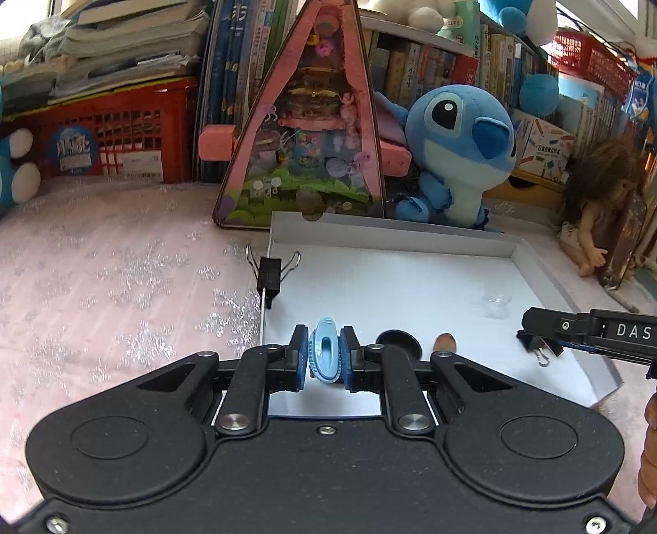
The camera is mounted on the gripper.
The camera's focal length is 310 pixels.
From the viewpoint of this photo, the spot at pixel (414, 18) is 31.6 cm away.
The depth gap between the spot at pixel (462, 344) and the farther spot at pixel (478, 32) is 9.9 cm.
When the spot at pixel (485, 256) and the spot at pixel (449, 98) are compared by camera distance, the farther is the spot at pixel (485, 256).
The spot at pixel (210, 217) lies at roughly 30.7 cm from the camera.
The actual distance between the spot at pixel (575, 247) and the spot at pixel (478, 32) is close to 36.9 cm.
